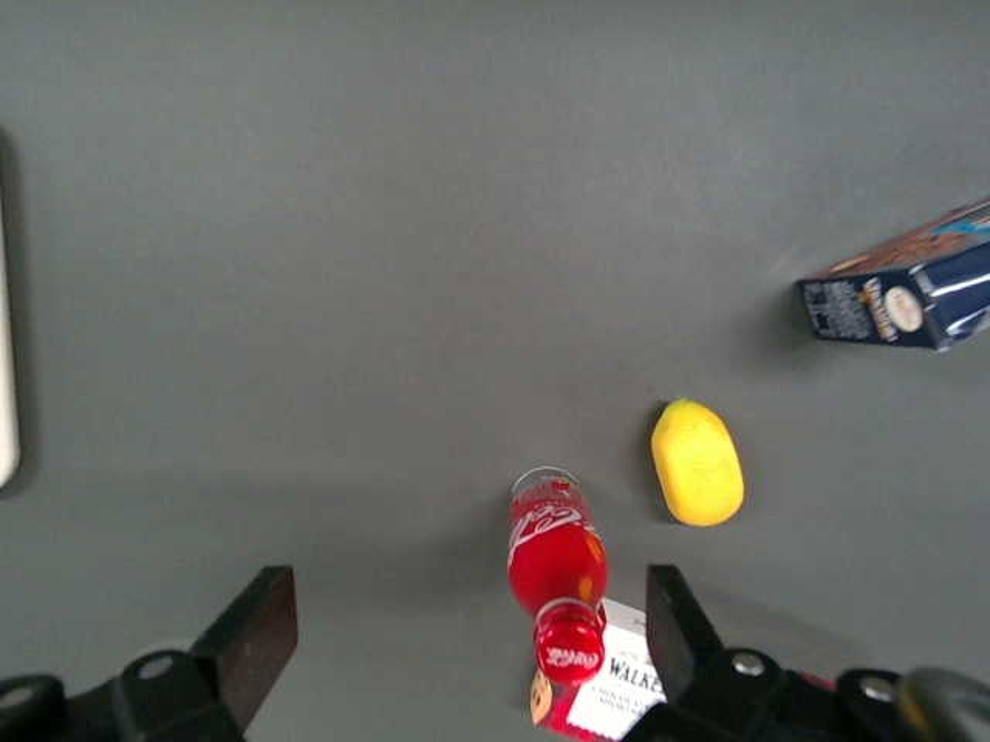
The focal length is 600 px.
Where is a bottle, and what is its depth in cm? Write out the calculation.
Position in the image: (559, 565)
Opposite edges: (509, 575), (607, 575)
Size in the image = 607 − 509 = 98 px
Actual size ≈ 4.8 cm
Depth = focal length × actual size / size in the image = 600 × 4.8 / 98 = 29.4 cm
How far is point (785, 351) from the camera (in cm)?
40.5
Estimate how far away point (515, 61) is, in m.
0.389
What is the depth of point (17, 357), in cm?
40.8
